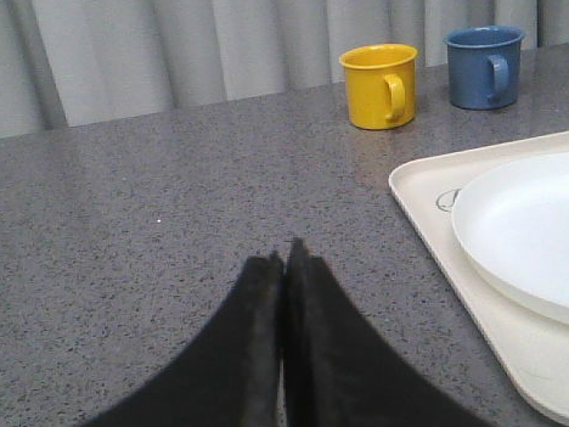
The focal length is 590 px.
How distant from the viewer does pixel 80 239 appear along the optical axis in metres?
0.479

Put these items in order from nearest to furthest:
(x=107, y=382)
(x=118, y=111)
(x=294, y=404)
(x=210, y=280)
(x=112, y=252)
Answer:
(x=294, y=404)
(x=107, y=382)
(x=210, y=280)
(x=112, y=252)
(x=118, y=111)

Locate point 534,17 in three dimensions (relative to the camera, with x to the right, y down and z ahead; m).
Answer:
(0.318, -0.249, 0.743)

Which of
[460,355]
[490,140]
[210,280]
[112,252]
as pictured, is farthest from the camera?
[490,140]

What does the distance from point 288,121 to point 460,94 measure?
0.184 m

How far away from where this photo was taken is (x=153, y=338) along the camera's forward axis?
14.16 inches

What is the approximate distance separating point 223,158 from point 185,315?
239 mm

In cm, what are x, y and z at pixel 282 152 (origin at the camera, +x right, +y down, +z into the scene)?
(-0.2, -5.9, 57.8)

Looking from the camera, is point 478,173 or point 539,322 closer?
point 539,322

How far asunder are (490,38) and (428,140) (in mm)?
149

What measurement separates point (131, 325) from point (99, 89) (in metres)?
0.425

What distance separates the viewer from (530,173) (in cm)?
44.4

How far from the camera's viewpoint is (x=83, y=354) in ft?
1.173

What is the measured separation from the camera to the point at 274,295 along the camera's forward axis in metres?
0.104

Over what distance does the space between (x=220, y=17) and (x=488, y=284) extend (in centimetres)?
47.9

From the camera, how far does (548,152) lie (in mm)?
493

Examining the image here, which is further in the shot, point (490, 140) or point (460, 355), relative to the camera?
point (490, 140)

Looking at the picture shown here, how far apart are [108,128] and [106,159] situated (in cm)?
10.5

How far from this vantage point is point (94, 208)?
525mm

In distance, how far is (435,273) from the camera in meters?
0.379

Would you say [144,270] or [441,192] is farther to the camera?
[441,192]

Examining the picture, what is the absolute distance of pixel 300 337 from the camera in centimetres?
9.6

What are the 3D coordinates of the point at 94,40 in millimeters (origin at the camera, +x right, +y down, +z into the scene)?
(-224, -203, 691)
